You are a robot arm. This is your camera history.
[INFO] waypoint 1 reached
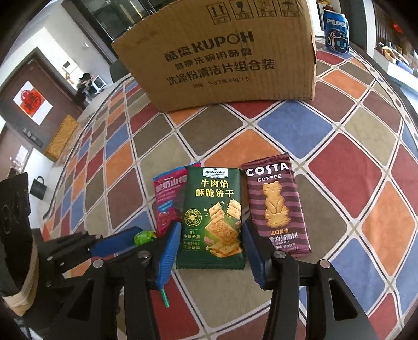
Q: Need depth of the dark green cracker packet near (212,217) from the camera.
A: Roughly 11.4 cm.
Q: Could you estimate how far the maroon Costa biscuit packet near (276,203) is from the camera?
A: Roughly 11.4 cm.
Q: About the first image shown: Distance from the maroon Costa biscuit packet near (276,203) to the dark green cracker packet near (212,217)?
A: Roughly 4.8 cm.
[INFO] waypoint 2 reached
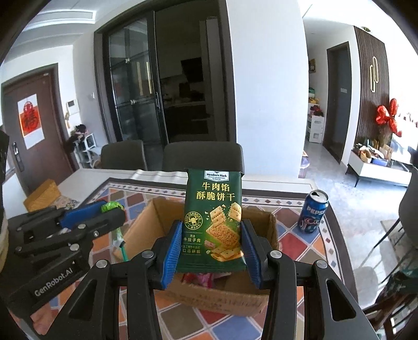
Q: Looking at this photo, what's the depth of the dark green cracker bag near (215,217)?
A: Roughly 11.3 cm.
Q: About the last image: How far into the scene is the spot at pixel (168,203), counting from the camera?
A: Roughly 28.9 cm.
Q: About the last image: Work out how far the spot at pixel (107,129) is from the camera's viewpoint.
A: Roughly 156.2 cm.
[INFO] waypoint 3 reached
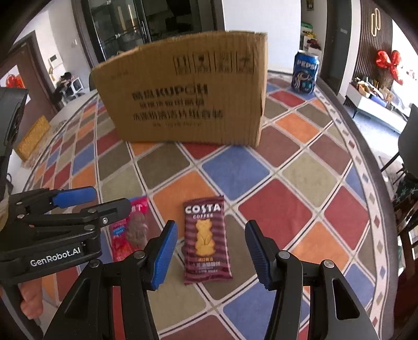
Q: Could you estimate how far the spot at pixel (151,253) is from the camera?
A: Roughly 7.6 cm.
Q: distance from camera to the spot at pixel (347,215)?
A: Roughly 14.4 cm.
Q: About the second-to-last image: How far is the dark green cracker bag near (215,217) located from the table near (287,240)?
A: Roughly 32.6 cm.
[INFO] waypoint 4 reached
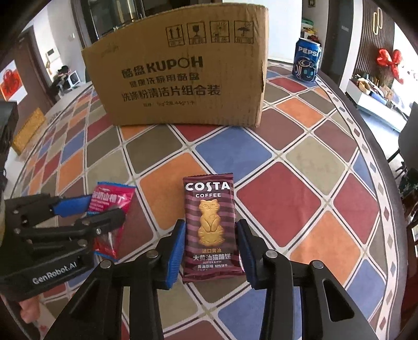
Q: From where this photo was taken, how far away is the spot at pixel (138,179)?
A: Roughly 16.7 cm.
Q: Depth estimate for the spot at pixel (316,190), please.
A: Roughly 14.0 cm.
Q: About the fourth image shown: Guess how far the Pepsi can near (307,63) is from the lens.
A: Roughly 23.6 cm.
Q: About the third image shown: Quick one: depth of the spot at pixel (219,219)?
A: Roughly 15.8 cm.
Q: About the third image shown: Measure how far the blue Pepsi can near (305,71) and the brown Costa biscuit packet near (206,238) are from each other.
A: Roughly 38.7 cm.
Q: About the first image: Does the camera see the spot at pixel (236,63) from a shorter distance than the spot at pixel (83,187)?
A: Yes.
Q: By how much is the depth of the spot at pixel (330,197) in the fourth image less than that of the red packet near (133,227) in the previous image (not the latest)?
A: 2.1 cm.
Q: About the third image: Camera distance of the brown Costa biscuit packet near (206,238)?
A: Roughly 14.7 cm.
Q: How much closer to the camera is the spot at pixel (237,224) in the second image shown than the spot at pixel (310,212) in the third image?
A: 4.5 cm.
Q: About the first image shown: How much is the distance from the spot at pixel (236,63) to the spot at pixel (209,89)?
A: Roughly 5.1 cm.
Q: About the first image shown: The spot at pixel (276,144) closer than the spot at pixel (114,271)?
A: No.
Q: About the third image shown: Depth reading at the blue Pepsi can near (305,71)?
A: Roughly 25.6 cm.
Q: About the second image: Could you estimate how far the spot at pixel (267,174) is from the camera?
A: Roughly 140.2 cm.
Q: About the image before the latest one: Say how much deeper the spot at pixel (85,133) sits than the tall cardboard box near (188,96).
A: Roughly 16.3 cm.
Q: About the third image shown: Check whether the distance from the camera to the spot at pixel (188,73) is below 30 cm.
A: Yes.
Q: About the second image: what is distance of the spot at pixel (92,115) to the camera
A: Roughly 147.9 cm.
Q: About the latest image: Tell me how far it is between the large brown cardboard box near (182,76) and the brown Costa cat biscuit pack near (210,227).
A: Roughly 14.7 cm.
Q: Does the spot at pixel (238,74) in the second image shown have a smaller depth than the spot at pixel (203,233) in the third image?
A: No.
